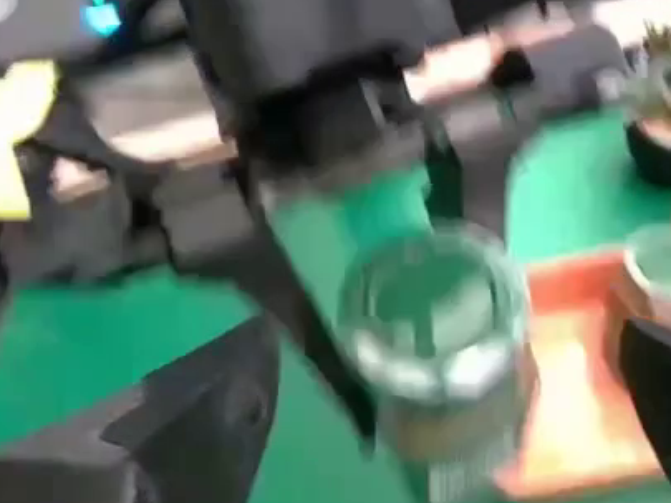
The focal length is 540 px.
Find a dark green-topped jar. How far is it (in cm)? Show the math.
Pixel: (436, 308)
Endpoints: (376, 395), (525, 327)
Size in the image = √((525 - 376)² + (395 - 327)²) = 164 px
Actual size ≈ 3.9 cm
Distance from the camera = focal length × actual size / size in the image = 540 × 3.9 / 164 = 12.8 cm
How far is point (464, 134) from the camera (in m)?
0.160
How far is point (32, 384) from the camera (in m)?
0.450
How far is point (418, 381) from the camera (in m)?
0.120
